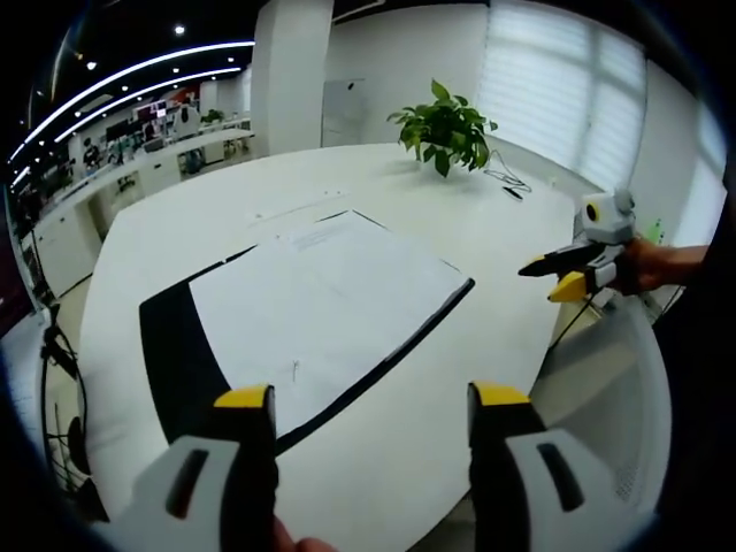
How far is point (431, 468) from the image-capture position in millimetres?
174

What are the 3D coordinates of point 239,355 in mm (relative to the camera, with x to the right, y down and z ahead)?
(-154, 94, 244)

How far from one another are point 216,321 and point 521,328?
0.444 metres

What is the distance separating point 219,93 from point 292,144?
5433 millimetres

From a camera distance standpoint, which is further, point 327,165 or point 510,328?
point 327,165

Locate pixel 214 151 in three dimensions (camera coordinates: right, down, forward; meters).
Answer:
(-3.058, -2.440, 3.542)

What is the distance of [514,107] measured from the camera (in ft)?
5.178

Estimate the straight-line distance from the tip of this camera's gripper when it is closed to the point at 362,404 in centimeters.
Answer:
13.3

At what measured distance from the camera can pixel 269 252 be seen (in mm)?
390

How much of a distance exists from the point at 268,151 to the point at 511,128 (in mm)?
2625

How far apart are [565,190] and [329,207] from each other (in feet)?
7.503

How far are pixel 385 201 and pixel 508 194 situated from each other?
62.0cm

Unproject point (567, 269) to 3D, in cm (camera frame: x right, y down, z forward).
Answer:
(28.3, -0.9, 26.5)

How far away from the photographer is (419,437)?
200 millimetres

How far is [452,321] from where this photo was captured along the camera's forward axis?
32.2 cm

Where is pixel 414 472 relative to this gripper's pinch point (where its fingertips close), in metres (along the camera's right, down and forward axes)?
(0.038, 0.127, 0.056)

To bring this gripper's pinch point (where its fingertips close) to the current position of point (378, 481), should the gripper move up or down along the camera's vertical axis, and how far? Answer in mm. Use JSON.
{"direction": "down", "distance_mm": 130}

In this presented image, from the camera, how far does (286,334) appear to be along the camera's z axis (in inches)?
10.86

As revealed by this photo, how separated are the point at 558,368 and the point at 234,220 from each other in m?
0.680

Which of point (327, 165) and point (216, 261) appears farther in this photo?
point (327, 165)

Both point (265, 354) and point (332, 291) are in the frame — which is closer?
point (265, 354)

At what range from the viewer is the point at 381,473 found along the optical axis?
0.170 metres

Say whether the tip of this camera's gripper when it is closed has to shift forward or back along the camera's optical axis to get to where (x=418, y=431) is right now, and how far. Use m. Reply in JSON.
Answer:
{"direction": "forward", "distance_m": 0.090}

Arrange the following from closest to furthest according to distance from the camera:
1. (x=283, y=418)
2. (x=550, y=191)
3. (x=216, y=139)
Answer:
(x=283, y=418) → (x=550, y=191) → (x=216, y=139)

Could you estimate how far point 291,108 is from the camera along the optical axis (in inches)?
87.35

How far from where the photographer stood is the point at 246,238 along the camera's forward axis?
0.430 meters

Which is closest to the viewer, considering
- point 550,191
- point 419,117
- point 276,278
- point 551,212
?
point 276,278
